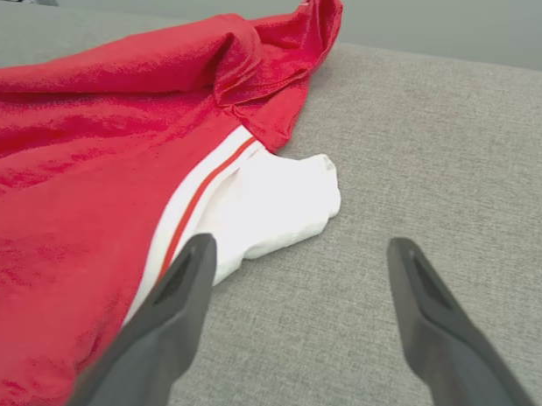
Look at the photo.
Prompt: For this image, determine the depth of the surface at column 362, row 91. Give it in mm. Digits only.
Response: 315

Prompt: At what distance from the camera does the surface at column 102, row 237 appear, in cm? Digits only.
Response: 22

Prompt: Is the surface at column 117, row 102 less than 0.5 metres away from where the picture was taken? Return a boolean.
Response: true

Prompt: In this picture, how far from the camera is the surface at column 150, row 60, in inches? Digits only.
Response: 11

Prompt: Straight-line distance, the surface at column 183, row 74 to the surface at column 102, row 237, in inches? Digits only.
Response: 5

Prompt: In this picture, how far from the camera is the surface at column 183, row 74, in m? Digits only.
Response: 0.28

